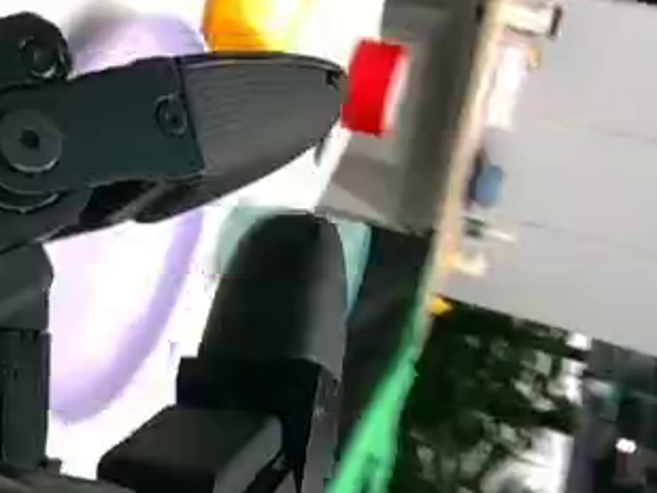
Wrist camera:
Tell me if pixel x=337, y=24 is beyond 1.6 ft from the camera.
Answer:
yes
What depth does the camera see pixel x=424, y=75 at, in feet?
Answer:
7.5 ft
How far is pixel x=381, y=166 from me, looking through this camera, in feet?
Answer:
8.0 ft
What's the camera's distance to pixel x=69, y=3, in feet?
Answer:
1.1 ft
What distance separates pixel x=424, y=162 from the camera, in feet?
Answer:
7.8 ft
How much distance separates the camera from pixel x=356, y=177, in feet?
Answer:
8.1 ft
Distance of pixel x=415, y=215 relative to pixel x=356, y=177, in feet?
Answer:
0.7 ft
